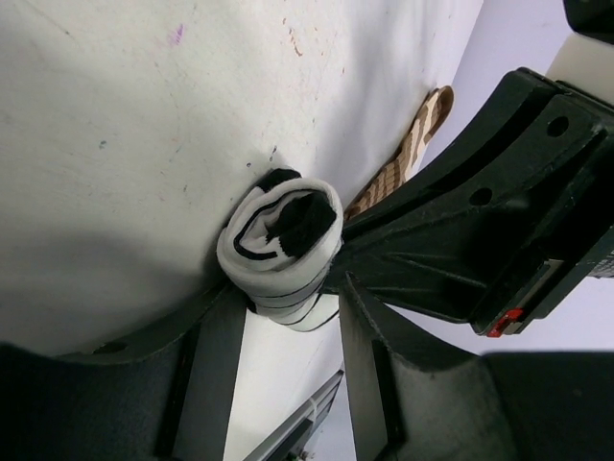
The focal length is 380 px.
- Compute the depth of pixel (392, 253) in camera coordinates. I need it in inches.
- 6.3 in
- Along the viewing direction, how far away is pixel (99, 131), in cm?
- 7.3 cm
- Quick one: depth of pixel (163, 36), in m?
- 0.079 m
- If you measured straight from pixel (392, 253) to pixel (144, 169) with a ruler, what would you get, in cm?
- 10.6 cm
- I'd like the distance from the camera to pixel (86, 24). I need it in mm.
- 64 mm
